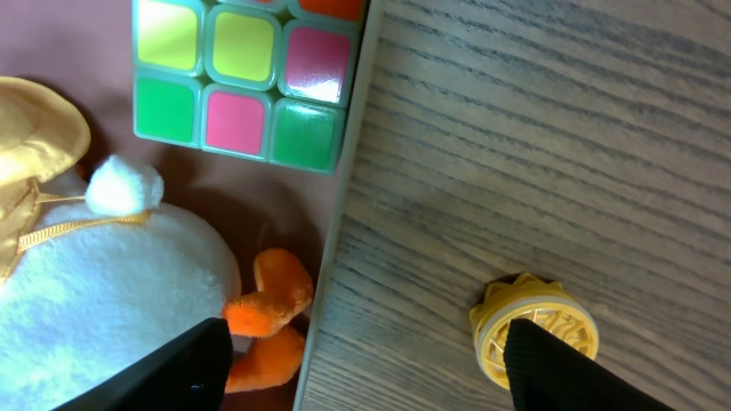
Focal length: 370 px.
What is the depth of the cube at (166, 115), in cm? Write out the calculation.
Actual span ≈ 1.8 cm
Endpoints: (166, 141), (167, 75)
Apparent span = sqrt((167 - 166)^2 + (141 - 75)^2) = 66 px
Depth = focal length * actual span / apparent span = 370 * 1.8 / 66 = 10.1 cm
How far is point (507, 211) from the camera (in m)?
0.164
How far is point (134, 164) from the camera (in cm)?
12.3
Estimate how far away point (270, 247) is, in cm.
17.4
